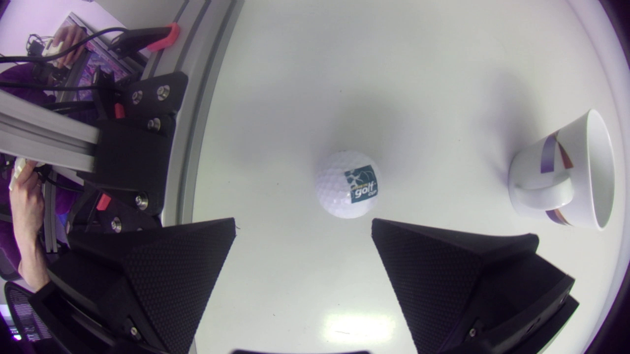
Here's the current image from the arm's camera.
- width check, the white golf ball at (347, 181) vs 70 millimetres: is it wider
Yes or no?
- No.
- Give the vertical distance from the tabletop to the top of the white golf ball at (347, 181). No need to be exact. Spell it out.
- Forty-three millimetres.
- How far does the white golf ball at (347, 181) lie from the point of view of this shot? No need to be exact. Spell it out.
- One hundred twenty-three millimetres.
